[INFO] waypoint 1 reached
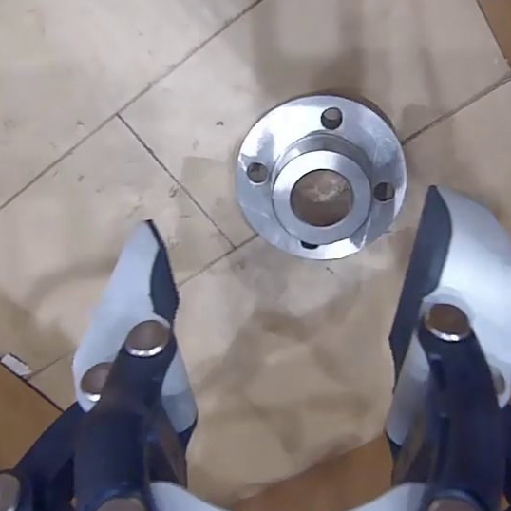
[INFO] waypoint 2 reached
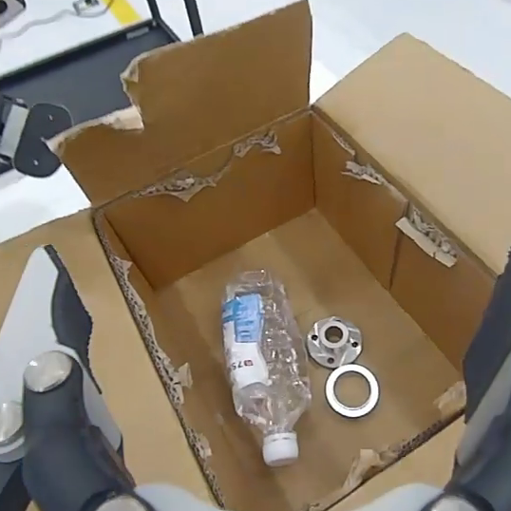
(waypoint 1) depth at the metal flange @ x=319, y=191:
147 mm
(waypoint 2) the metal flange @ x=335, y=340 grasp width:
55 mm
